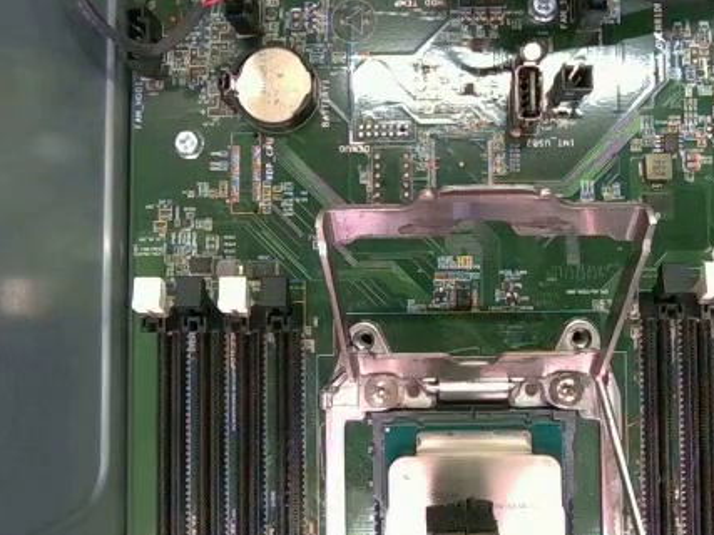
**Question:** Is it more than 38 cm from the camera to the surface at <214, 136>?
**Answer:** No

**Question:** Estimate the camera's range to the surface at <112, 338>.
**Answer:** 17.6 cm

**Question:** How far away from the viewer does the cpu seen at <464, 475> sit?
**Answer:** 16.2 cm

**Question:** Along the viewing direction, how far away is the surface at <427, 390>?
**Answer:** 16.7 cm

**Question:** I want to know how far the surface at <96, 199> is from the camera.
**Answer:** 17.3 cm

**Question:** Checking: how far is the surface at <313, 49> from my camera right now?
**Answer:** 17.9 cm

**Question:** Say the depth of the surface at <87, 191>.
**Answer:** 16.8 cm

